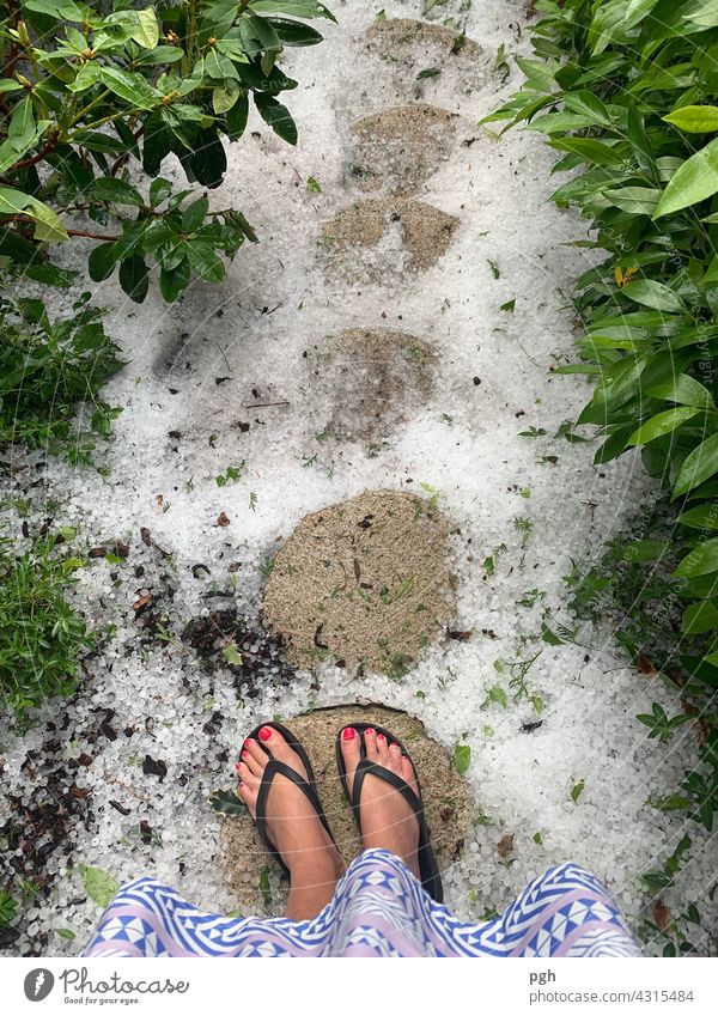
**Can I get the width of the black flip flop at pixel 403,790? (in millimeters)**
83 mm

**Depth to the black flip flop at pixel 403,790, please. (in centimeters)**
118.1 cm

